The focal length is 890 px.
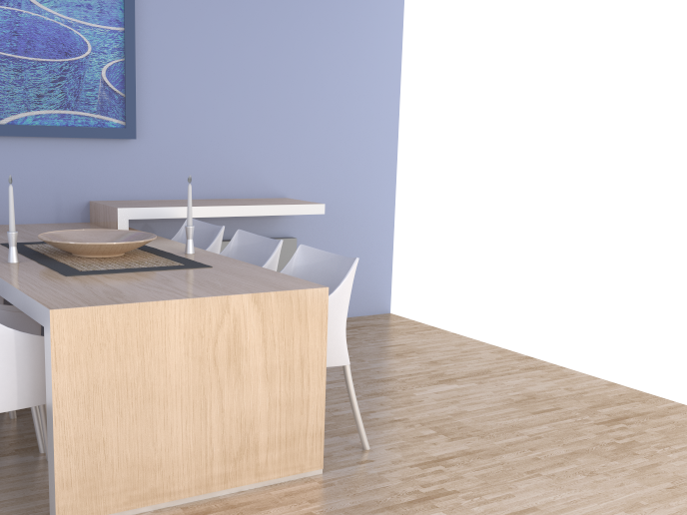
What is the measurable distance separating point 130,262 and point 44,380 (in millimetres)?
865

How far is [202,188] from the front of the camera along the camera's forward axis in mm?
5432

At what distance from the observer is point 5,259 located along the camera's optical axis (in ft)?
11.8

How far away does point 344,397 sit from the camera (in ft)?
14.1

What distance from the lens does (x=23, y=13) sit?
4669 mm

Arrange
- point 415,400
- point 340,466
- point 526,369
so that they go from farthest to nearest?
point 526,369
point 415,400
point 340,466

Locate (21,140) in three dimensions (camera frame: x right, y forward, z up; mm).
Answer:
(-1737, 4805, 631)

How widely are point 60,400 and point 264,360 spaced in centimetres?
72

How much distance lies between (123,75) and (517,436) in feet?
9.61

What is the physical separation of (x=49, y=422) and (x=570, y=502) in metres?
1.81

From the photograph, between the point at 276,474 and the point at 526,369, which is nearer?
the point at 276,474

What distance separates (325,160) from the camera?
5.90m

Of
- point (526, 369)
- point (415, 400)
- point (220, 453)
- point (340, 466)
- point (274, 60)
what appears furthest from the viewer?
point (274, 60)

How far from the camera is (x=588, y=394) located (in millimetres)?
4488

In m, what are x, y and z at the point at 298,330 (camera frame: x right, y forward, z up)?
(-0.16, 3.17, -0.26)

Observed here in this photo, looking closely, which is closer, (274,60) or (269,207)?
(269,207)

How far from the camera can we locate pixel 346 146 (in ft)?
19.6

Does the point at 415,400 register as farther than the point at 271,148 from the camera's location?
No

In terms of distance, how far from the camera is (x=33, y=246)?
401cm

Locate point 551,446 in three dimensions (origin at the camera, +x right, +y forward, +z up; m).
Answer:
(0.88, 3.70, -0.80)

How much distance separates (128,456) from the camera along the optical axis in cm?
287

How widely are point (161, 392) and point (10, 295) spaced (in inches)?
25.9

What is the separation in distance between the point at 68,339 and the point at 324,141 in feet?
11.2
